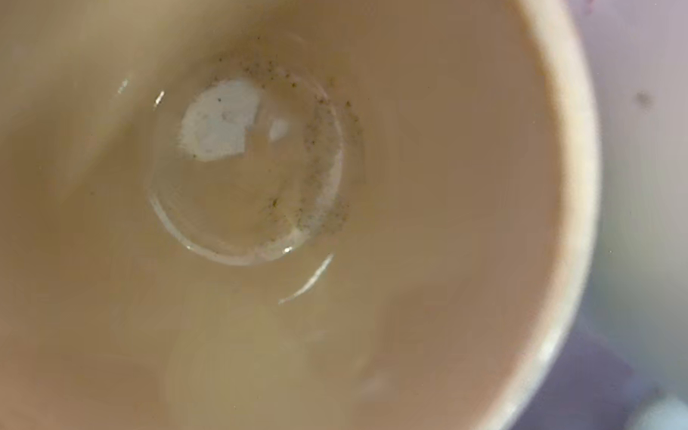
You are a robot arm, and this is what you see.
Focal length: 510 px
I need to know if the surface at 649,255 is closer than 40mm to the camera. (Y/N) N
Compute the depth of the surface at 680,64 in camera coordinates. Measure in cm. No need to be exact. 7cm
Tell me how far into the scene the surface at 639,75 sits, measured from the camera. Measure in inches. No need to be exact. 3in
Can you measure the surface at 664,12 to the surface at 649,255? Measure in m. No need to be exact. 0.03m
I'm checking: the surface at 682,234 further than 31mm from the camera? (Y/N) Y
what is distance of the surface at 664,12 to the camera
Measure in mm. 73mm
